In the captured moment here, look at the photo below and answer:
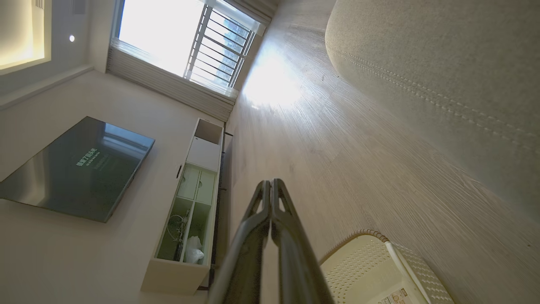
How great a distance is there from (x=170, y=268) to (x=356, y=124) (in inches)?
48.54

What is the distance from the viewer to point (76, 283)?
3.862ft

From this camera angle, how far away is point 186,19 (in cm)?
317.0

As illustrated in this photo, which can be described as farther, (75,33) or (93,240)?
(75,33)

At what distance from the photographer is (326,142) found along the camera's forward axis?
87.4cm

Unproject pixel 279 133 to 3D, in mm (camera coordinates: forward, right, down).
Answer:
(1382, 68, -127)

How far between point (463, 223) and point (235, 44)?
3.747 meters

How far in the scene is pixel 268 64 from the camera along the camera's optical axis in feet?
7.554

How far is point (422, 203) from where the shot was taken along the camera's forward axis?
465mm

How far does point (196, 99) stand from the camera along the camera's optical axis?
3585 mm

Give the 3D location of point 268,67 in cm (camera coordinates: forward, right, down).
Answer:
(228.7, -1.2, -93.3)

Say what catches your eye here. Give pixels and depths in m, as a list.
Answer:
- cabinet [190, 202]: 1.632 m
- dark screen [80, 169]: 1.665 m

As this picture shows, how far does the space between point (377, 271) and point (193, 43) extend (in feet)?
12.491

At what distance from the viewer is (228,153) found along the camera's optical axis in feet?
8.992

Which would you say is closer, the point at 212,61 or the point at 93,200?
the point at 93,200

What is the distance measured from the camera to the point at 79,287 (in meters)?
1.173

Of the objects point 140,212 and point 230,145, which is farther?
point 230,145

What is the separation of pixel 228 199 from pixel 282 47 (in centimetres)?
154.3
